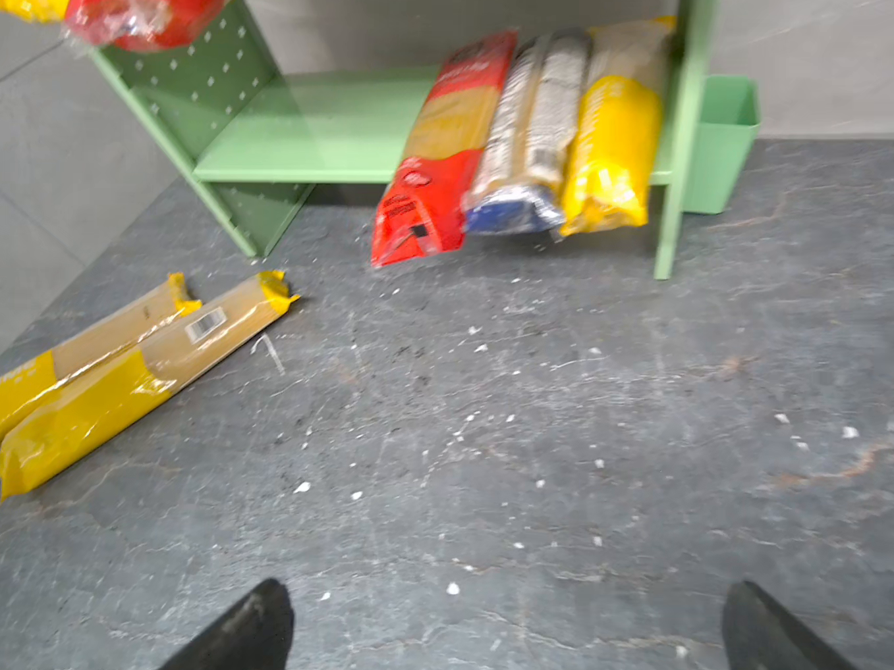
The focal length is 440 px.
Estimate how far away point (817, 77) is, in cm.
52.6
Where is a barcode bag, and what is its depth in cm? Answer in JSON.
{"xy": [420, 208], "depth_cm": 31.8}
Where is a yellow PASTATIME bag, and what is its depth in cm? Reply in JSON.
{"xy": [95, 408], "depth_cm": 42.9}
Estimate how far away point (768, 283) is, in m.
0.436
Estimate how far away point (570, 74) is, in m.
0.397
